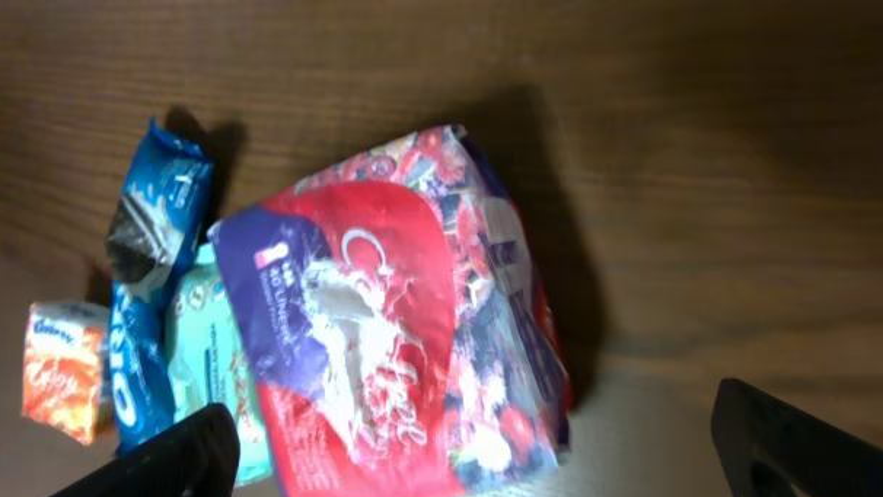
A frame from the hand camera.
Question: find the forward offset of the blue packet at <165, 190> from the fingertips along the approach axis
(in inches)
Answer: 6 in

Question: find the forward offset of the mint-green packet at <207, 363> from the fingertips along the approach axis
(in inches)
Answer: 4 in

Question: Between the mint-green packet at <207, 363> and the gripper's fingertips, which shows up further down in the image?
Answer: The gripper's fingertips

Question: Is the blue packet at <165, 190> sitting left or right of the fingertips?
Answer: Left

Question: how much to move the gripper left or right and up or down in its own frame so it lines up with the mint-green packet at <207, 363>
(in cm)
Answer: Left 12 cm / down 7 cm

